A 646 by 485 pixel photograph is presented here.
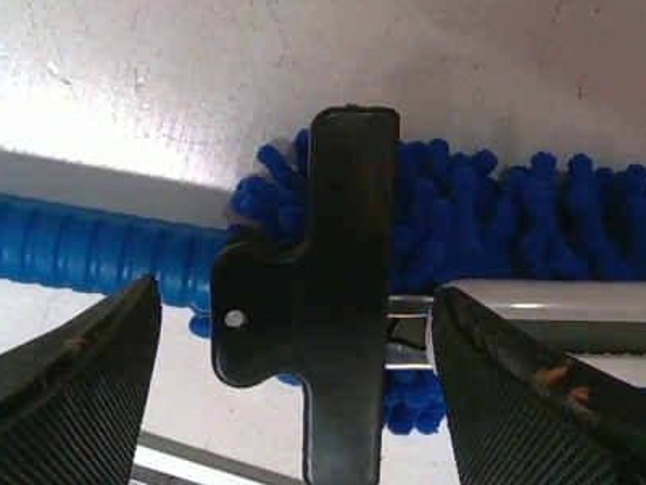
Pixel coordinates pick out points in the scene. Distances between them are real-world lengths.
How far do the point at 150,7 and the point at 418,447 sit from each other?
16.9 cm

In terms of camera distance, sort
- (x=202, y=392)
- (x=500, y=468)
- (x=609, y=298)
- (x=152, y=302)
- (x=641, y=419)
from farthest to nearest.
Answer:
(x=202, y=392), (x=609, y=298), (x=152, y=302), (x=500, y=468), (x=641, y=419)

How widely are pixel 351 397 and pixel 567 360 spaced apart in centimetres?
7.4

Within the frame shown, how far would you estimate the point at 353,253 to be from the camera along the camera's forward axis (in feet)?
0.506

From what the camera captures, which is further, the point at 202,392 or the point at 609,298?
the point at 202,392

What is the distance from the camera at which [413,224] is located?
0.165m

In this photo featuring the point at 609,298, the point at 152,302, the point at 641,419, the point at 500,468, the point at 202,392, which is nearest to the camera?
the point at 641,419

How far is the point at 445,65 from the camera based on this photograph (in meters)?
0.176

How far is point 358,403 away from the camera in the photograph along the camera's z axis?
165 mm

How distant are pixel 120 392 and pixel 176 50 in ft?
0.331

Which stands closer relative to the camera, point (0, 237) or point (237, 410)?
point (0, 237)

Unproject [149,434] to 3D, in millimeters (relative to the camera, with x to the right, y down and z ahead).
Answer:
(-63, 69, 230)

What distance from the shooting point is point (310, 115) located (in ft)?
0.599

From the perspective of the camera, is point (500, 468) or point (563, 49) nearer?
point (500, 468)

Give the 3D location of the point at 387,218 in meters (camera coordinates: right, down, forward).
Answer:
(0.015, -0.006, 0.153)

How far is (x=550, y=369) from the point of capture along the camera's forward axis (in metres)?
0.095

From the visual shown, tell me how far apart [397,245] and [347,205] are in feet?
0.067

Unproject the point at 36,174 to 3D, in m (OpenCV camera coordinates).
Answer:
(-0.088, -0.021, 0.192)

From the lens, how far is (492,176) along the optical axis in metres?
0.187

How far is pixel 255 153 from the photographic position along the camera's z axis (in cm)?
18.7

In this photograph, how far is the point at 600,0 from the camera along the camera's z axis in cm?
16.8

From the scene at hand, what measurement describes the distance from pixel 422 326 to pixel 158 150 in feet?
0.301
